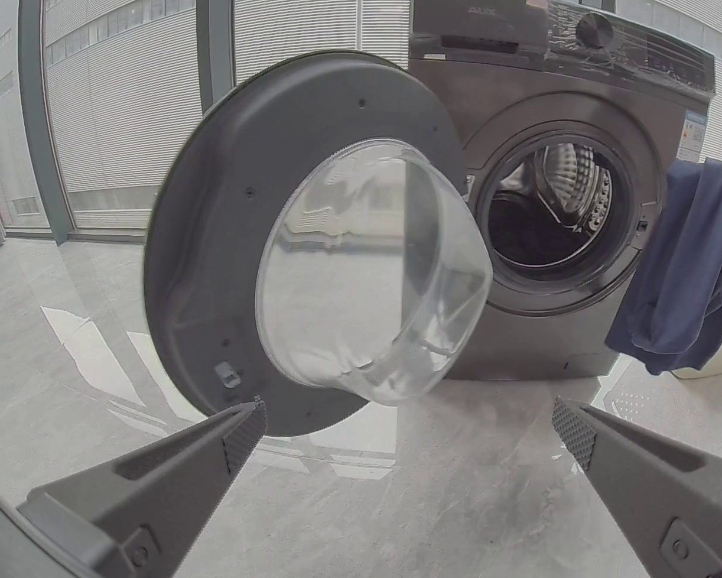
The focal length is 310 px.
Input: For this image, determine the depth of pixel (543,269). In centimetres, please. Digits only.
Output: 60.7
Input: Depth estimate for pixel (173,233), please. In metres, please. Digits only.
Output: 0.199
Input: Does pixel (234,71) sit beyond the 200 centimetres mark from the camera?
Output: no
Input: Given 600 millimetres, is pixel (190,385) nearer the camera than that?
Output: yes
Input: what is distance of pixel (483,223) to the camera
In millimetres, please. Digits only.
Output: 513
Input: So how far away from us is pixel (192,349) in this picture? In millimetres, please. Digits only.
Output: 229
